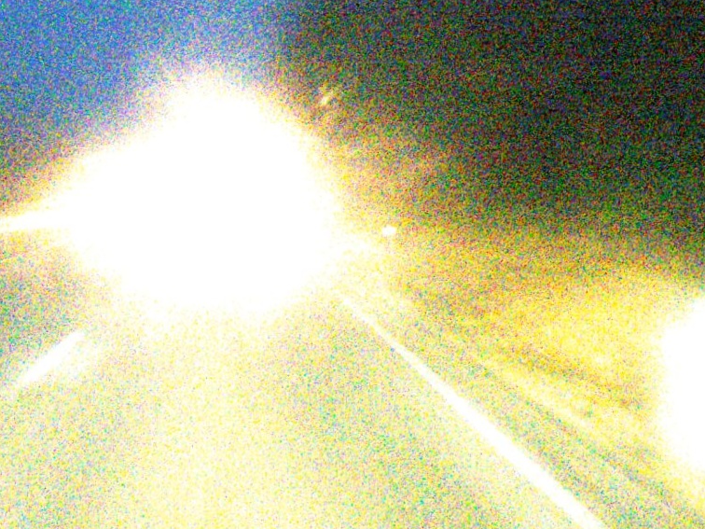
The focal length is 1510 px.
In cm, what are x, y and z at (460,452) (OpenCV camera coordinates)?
(65, 108, 919)

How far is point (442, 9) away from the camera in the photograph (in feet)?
142

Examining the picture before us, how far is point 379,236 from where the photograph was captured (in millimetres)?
40487

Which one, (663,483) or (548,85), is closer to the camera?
(663,483)

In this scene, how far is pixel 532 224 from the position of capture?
27.6 meters

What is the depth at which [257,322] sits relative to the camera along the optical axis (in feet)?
60.9

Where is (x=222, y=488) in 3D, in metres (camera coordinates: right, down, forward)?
(-0.69, 1.12, 7.96)

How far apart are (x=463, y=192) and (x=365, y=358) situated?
27595 mm

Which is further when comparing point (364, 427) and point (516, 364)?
point (516, 364)

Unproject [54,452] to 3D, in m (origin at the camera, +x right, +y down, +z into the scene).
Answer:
(-1.74, 1.04, 8.77)

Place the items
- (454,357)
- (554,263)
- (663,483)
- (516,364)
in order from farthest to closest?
1. (554,263)
2. (454,357)
3. (516,364)
4. (663,483)

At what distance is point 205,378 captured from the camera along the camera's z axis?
495 inches

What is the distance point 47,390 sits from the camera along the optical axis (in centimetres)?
1162

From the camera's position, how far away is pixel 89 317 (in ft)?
60.4

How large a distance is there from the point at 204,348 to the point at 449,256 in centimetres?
1435

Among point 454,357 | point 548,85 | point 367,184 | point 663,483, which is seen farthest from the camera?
point 367,184

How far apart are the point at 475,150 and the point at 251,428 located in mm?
30731

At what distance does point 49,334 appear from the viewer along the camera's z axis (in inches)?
632

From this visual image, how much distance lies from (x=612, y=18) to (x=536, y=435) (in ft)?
62.4

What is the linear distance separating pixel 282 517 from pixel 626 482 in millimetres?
2469

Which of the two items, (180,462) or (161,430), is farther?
(161,430)

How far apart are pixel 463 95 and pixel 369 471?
36.5m

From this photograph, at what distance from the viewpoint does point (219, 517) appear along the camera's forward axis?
723 centimetres
